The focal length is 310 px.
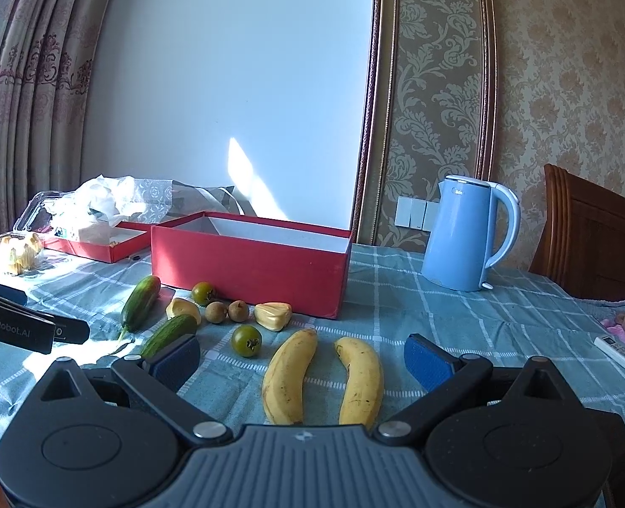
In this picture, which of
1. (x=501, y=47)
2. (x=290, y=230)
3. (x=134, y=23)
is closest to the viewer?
(x=290, y=230)

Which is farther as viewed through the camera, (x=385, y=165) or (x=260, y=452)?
(x=385, y=165)

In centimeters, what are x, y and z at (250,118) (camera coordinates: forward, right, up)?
(100.7, -21.3, 46.7)

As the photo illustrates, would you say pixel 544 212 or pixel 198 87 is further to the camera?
pixel 198 87

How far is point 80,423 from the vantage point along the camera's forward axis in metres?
0.04

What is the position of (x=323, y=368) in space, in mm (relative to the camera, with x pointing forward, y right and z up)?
(328, 12, -124)

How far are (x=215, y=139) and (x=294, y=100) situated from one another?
1.039 ft

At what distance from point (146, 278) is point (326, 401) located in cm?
31.0

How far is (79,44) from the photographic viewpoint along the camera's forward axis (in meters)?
0.86

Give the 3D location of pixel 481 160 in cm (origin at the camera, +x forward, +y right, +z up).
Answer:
(83.4, 51.5, 28.7)

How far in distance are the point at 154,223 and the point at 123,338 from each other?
0.45 meters

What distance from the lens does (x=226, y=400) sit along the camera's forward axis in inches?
10.23

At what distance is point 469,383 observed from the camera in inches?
2.86

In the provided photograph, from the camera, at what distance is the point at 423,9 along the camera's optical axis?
2.427 ft

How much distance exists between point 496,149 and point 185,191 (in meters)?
0.93

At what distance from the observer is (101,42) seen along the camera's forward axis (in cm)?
99.2

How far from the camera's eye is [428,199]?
89.6 cm

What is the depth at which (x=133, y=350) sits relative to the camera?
0.983ft

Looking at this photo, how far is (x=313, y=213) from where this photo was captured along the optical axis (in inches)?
41.21

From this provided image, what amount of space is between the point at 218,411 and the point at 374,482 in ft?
0.80

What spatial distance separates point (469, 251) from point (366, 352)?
400mm

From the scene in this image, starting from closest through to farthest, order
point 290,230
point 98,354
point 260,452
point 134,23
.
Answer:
point 260,452
point 98,354
point 290,230
point 134,23

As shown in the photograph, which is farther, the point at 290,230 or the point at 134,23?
the point at 134,23
